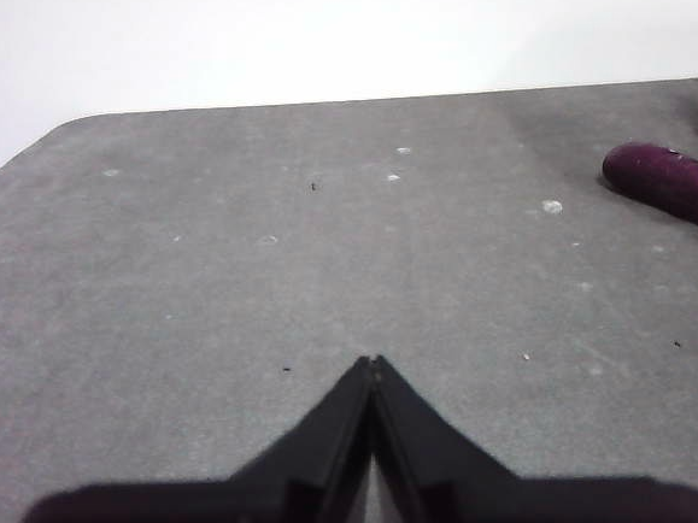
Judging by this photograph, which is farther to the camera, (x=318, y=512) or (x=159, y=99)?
(x=159, y=99)

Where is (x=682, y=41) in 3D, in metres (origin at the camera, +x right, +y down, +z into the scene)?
(0.434, -0.286, 0.698)

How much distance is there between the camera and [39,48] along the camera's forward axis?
70.0 cm

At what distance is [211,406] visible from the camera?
0.936 feet

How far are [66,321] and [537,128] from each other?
0.492 m

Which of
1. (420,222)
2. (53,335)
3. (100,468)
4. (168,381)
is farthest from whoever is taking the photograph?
(420,222)

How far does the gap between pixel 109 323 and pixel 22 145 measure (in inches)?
21.15

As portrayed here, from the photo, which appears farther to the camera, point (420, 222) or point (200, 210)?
point (200, 210)

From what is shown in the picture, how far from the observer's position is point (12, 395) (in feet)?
0.991

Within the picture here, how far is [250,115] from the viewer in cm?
70.0

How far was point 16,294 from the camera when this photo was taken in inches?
15.19

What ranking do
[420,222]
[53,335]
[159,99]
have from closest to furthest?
[53,335] < [420,222] < [159,99]

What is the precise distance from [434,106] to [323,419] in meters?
0.637

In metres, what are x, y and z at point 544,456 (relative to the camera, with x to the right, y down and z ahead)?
(0.089, 0.088, 0.246)

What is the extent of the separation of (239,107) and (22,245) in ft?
1.179

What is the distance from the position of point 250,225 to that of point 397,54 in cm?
38.0

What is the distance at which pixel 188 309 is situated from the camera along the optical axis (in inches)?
14.12

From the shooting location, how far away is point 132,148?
2.042 feet

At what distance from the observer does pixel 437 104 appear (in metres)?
0.692

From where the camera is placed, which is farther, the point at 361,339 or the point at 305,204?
the point at 305,204

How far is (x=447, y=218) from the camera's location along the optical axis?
1.436ft

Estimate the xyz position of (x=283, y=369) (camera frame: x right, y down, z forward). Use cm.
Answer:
(-3.6, 6.0, 30.5)

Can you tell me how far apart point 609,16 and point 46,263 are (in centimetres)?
68.8
